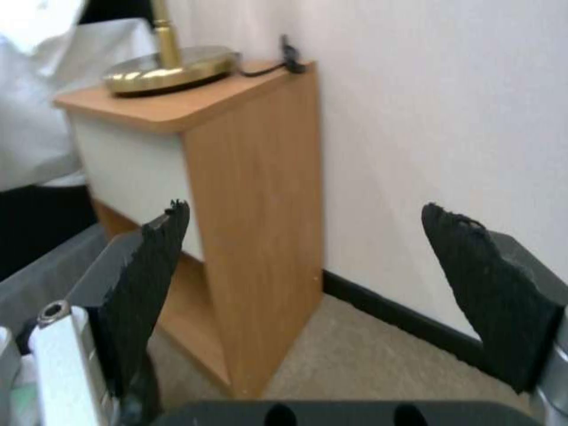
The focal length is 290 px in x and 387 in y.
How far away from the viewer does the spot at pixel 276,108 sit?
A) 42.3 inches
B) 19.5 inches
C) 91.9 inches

B

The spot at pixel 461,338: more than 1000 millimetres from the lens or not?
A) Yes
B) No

B

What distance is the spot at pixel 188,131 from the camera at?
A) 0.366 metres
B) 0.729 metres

A

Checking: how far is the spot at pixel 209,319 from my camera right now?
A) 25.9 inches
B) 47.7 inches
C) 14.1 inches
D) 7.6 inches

A

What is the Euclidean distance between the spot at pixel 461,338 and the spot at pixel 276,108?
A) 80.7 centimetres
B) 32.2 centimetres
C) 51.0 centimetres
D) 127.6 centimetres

C

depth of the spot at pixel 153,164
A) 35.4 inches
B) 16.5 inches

B

